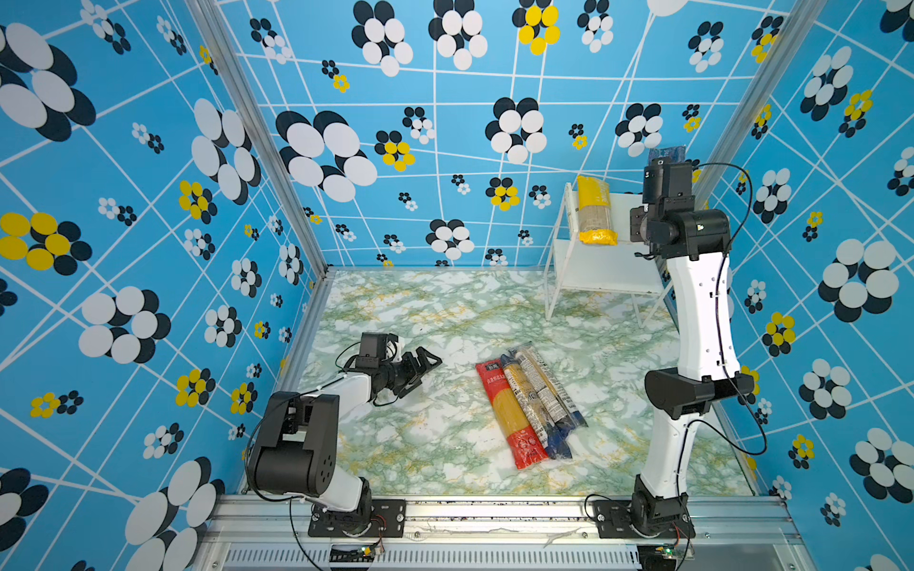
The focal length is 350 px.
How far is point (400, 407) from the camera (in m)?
0.92
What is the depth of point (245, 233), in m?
0.86
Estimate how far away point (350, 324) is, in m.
1.09
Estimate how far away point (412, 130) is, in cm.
90.4
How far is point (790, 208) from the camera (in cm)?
75.7
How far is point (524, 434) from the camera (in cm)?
82.9
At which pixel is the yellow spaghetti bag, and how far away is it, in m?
(595, 226), 0.800 m
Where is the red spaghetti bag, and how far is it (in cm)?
(521, 438), 82.5 cm
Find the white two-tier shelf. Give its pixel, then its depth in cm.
(606, 270), 104.3 cm
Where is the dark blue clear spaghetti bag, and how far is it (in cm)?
(546, 427), 83.2 cm
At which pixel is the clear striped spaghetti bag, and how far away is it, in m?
(556, 402), 0.886 m
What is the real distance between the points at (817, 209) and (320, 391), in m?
0.98
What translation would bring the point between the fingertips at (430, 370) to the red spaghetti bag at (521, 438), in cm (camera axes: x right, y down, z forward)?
22.4, 14.0, -10.2
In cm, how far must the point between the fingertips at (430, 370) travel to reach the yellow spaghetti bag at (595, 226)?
54.2
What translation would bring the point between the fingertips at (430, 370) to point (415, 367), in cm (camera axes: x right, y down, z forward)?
-2.6, -2.7, -9.4
